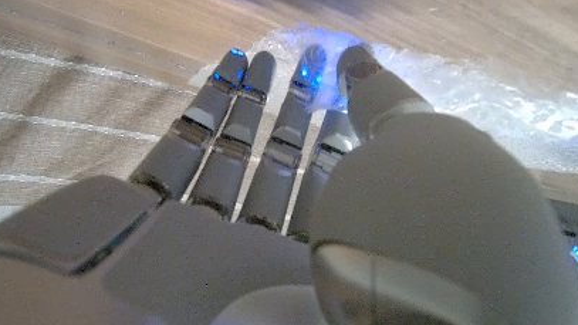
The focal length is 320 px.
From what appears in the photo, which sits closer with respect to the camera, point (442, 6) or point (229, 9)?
point (442, 6)

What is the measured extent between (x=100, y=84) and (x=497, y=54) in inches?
26.64

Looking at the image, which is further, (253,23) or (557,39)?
(253,23)

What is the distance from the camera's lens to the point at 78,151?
623mm

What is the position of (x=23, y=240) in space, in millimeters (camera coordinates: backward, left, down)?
(-56, 48, 13)

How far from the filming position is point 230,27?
8.49 inches

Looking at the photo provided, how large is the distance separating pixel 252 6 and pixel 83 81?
588mm

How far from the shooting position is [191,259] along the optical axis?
63mm

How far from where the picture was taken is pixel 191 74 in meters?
0.45

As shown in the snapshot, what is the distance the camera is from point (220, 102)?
119mm

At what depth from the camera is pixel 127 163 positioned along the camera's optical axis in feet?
2.15

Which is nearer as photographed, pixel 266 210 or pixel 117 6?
pixel 266 210

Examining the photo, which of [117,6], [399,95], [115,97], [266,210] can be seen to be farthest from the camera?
[115,97]

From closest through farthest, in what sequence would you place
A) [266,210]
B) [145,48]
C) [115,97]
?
[266,210], [145,48], [115,97]

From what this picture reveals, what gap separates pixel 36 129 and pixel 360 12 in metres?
0.69

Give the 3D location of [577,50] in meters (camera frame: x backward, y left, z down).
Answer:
(-0.129, -0.117, -0.042)

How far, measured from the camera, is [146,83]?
2.120 feet

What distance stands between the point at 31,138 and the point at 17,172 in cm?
6.6

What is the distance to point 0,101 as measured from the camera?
570 millimetres

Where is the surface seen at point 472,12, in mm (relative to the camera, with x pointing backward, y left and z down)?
(-122, -71, -54)

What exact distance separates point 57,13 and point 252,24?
247mm

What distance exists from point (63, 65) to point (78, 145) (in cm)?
14.4

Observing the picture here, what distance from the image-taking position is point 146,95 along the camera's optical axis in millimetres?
650
